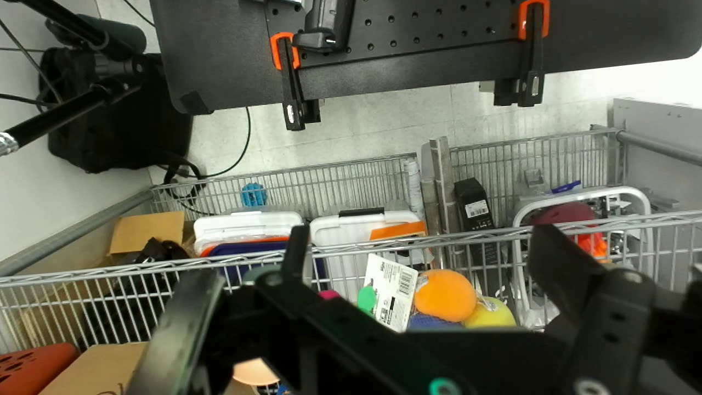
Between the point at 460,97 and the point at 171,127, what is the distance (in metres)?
0.853

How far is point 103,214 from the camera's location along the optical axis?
1070mm

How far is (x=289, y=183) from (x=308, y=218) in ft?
0.419

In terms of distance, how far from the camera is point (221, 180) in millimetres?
1316

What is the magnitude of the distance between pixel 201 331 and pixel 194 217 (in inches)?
53.31

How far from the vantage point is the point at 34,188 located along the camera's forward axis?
2.995ft

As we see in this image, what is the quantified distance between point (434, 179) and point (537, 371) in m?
1.061

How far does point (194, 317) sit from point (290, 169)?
118.2 centimetres

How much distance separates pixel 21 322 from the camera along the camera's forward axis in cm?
80.2

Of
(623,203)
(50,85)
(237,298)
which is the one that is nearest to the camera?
(237,298)

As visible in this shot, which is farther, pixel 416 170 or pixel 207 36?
pixel 416 170

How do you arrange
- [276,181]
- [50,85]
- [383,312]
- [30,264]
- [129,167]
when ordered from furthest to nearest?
1. [276,181]
2. [129,167]
3. [50,85]
4. [30,264]
5. [383,312]

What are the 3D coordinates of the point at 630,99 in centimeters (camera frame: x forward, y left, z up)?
(103.6, -72.1, 25.2)

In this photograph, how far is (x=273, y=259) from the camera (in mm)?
604

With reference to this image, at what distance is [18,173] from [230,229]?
466 millimetres

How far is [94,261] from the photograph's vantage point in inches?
39.74

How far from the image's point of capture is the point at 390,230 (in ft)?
3.261

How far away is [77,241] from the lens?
0.962 metres

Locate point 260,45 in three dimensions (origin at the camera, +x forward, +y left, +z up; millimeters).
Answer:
(465, 104, 176)

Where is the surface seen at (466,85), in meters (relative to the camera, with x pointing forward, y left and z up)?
(1.189, -0.346, 0.330)

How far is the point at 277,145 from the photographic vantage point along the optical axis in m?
1.295

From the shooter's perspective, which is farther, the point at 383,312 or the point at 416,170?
the point at 416,170
